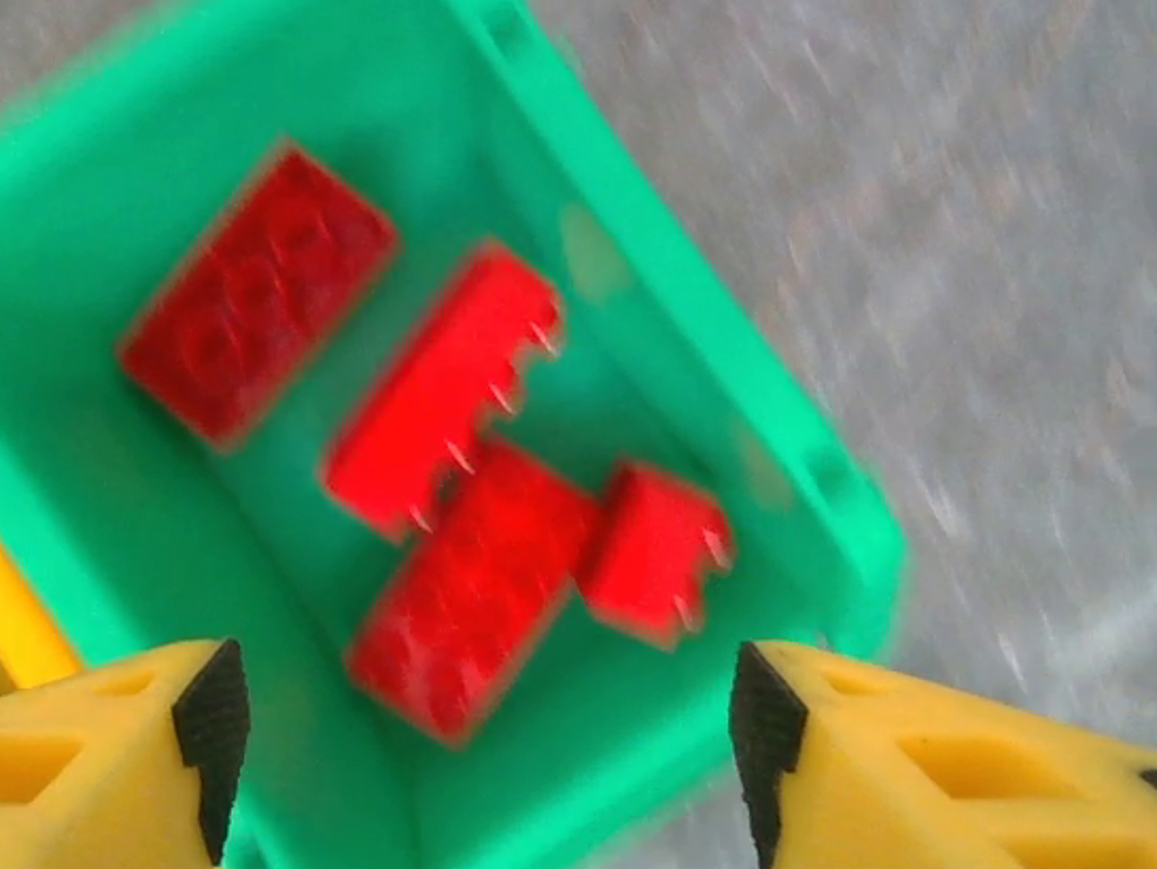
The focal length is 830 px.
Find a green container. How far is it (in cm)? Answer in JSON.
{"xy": [361, 35], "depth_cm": 15.2}
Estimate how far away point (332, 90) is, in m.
0.163
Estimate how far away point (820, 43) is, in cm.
21.3
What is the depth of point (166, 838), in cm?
7.2
